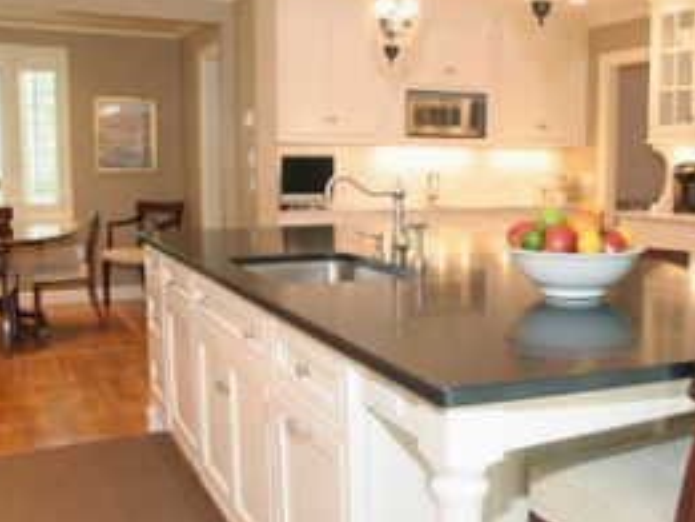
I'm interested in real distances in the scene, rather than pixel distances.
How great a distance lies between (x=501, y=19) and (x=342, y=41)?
1.33 m

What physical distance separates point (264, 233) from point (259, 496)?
173 centimetres

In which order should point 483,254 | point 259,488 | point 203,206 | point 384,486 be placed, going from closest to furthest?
point 384,486, point 259,488, point 483,254, point 203,206

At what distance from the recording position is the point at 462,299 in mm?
2134

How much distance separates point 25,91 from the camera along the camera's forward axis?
771 centimetres

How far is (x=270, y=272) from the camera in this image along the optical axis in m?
3.21

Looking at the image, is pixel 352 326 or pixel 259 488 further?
pixel 259 488

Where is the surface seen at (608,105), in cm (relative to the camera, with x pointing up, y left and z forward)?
(125, -209, 639)

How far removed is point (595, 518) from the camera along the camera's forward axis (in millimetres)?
1634

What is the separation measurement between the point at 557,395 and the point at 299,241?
240 cm

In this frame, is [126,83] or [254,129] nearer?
[254,129]

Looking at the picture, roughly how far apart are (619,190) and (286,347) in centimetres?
508

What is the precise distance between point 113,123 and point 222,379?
5.57 m

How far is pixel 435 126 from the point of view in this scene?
20.5ft

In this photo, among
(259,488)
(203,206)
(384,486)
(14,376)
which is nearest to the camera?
(384,486)

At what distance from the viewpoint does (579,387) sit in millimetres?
1373

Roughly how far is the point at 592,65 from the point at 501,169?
113cm

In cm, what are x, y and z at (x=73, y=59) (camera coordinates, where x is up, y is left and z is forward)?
(176, 232, 774)

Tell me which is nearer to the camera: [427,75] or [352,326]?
[352,326]

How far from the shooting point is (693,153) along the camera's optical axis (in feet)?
18.2

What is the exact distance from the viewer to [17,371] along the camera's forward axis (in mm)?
5546

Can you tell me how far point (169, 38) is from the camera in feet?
26.0

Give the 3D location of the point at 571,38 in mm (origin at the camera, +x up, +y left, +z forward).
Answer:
(1821, -1829, 6561)
